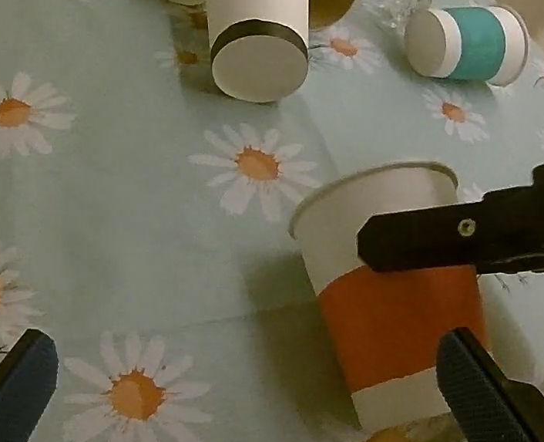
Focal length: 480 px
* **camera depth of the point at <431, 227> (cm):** 14
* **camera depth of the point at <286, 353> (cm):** 19
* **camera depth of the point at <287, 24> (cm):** 24
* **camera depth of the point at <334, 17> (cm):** 34
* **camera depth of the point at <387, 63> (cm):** 35
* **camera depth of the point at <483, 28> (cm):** 33
